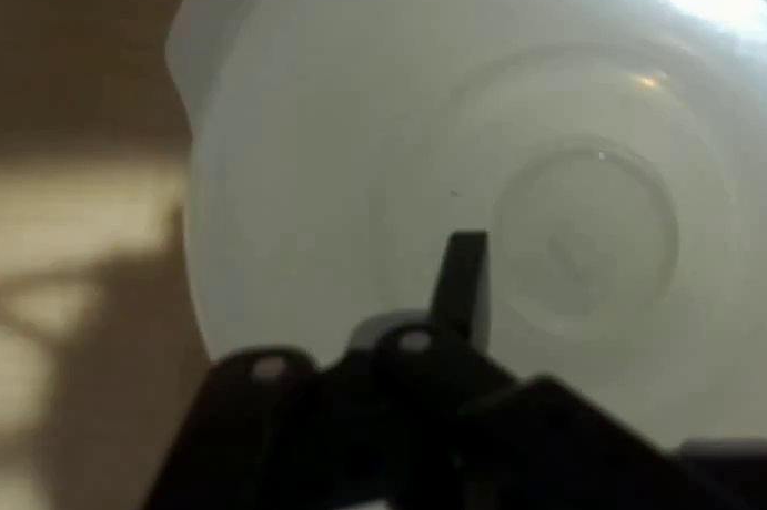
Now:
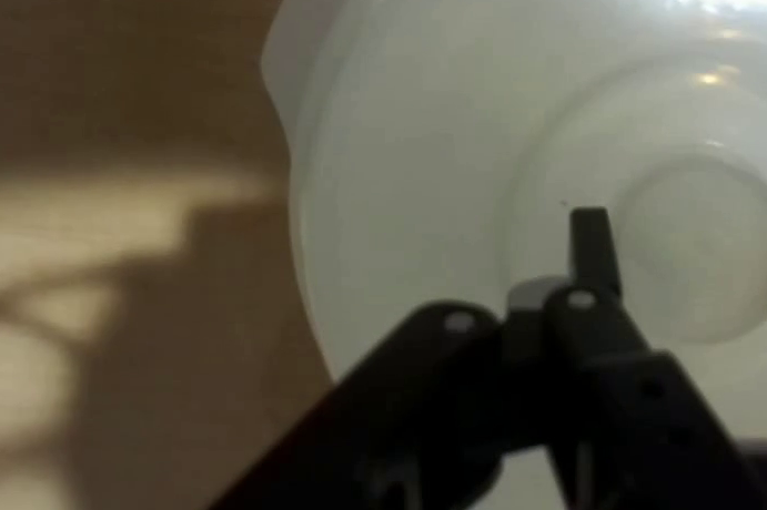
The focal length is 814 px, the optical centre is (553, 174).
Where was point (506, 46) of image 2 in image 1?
[389, 38]
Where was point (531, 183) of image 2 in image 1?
[414, 177]
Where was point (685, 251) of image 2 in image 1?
[567, 248]
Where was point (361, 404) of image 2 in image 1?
on the gripper
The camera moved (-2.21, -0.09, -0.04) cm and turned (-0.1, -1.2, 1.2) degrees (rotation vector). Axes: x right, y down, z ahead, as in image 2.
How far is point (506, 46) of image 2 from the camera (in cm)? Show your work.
Match in image 1: (389, 38)
Lens distortion: small
With the camera's turn undone = (389, 38) rotated by (0.1, 1.2, -1.2) degrees = (404, 40)
Parallax in x = 404 - 506 = -102 px
Pixels from centre = 404 - 553 = -149 px
Depth = (focal length × move right - pixels from centre × move ahead) / parallax = (814 × (-2.21) - (-149) × (-0.04)) / (-102) = (-1798.94 - 5.96) / (-102) = -1804.9 / (-102) = 17.7 cm
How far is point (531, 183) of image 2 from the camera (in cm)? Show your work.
Match in image 1: (414, 177)
Lens distortion: small
With the camera's turn undone = (414, 177) rotated by (0.1, 1.2, -1.2) degrees = (432, 178)
Parallax in x = 432 - 531 = -99 px
Pixels from centre = 432 - 553 = -121 px
Depth = (focal length × move right - pixels from centre × move ahead) / parallax = (814 × (-2.21) - (-121) × (-0.04)) / (-99) = (-1798.94 - 4.84) / (-99) = -1803.78 / (-99) = 18.2 cm
